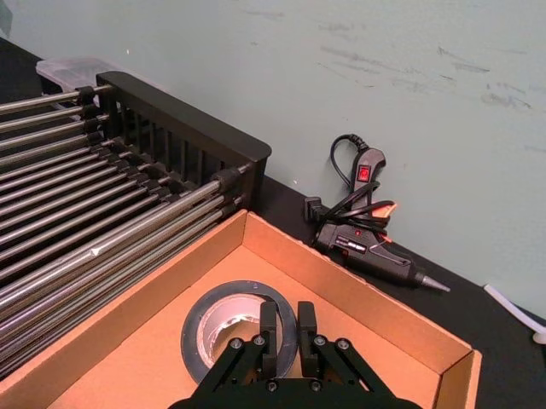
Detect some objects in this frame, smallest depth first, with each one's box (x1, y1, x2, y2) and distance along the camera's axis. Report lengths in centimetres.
cardboard box: [0, 210, 481, 409]; 21.6 cm
black rotary tool: [304, 134, 450, 292]; 30.4 cm
metal rod rack: [0, 72, 270, 377]; 32.7 cm
clear plastic container: [36, 57, 123, 92]; 42.6 cm

